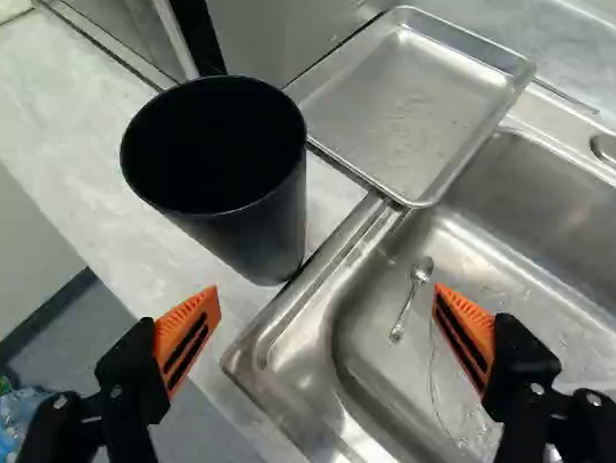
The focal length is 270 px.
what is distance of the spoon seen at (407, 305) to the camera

0.459 m

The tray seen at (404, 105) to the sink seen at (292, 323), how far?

0.316 m

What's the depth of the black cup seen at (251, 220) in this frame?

0.129 m

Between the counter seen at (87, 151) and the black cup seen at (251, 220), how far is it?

0.340 m

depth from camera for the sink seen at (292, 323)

0.261 m

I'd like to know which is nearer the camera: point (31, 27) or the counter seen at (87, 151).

the counter seen at (87, 151)

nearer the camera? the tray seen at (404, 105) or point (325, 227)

point (325, 227)

